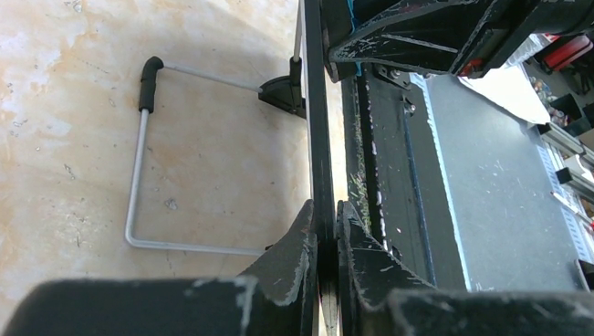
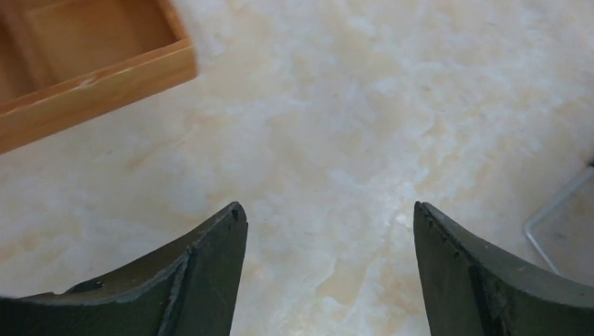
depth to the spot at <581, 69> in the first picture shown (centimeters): 464.5
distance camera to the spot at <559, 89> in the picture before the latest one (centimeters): 411.9
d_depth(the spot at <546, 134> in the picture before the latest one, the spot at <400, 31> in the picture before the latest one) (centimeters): 58.2
